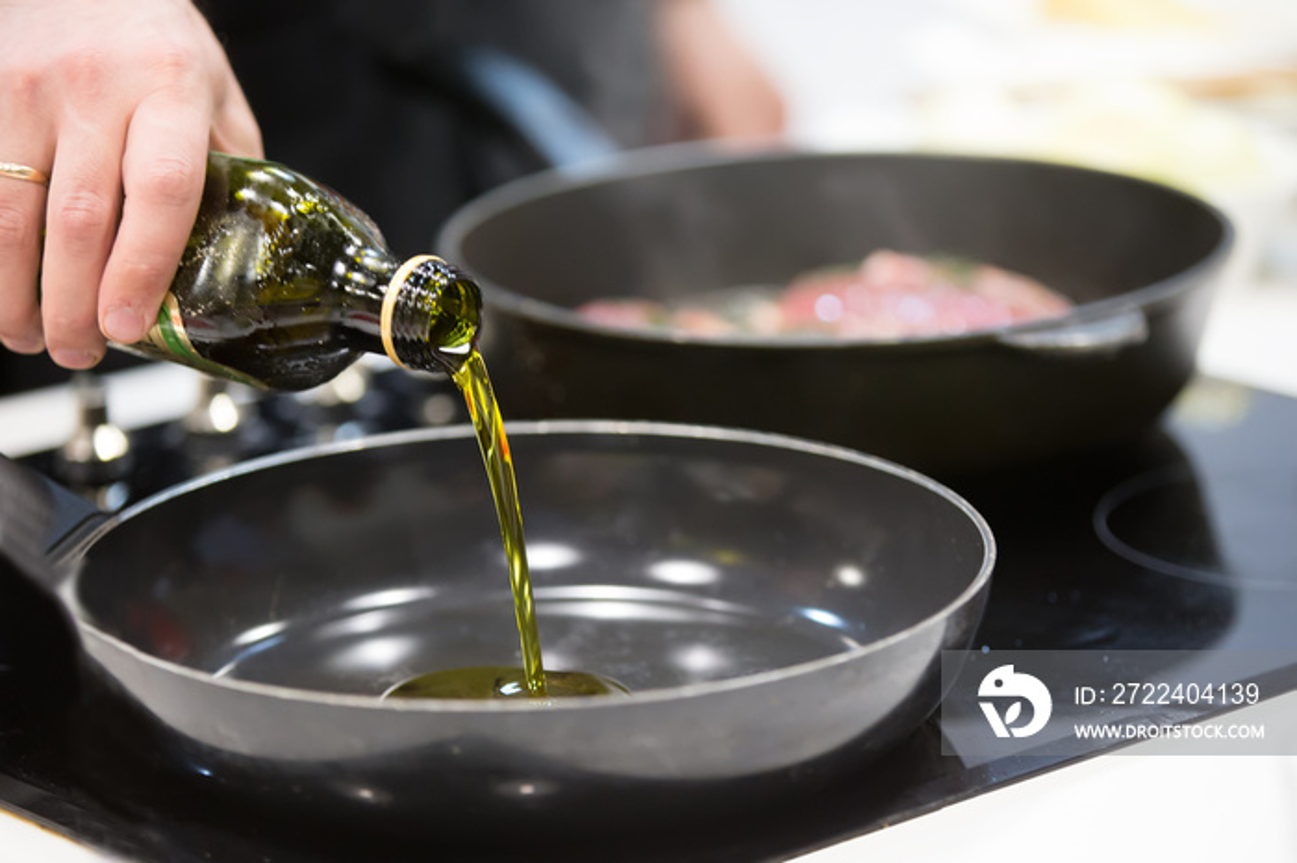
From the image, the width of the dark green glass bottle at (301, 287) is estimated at 5.6 cm.
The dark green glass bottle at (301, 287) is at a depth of 64.0 cm.
